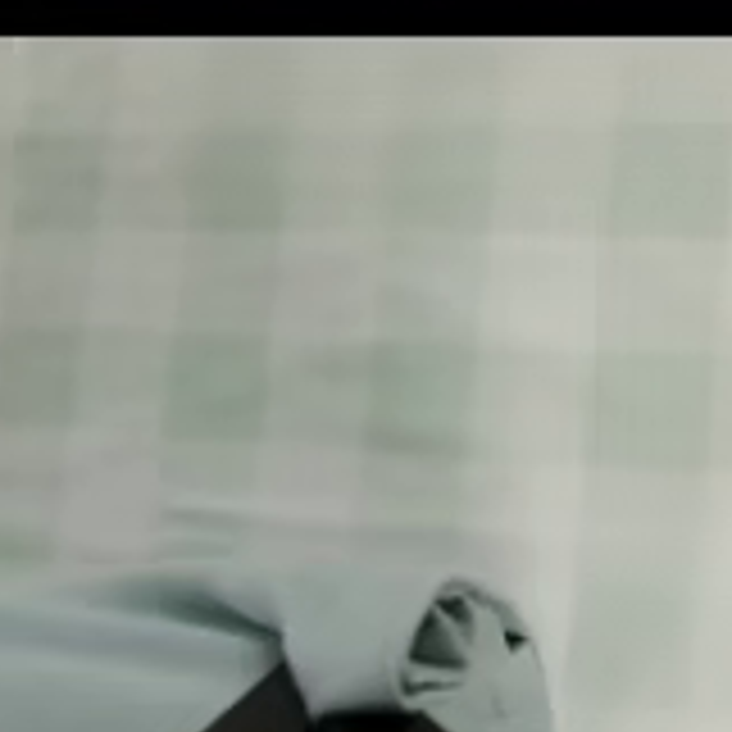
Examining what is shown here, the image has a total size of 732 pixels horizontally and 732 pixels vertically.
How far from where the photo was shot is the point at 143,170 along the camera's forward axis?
409mm

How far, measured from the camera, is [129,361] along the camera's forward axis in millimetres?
398

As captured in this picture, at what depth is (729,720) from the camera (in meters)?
0.326

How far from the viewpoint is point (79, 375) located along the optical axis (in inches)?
15.81

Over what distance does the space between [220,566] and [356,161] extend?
0.512 ft

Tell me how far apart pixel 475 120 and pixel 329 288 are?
0.255ft

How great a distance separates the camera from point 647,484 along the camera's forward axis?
1.143ft

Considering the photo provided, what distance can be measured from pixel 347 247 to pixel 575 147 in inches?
3.36

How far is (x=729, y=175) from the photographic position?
361 mm

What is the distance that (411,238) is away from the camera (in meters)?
0.381

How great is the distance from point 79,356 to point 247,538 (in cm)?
9.9

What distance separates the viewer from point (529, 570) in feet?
1.150

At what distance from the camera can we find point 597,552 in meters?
0.348

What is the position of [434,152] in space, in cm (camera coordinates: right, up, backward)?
(2.4, 7.6, -38.4)

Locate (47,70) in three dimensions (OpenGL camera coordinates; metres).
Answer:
(-0.127, 0.118, -0.426)

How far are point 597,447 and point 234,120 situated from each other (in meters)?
0.182

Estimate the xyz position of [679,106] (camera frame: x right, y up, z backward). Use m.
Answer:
(0.105, 0.086, -0.369)

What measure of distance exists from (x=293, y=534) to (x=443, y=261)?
0.111 m
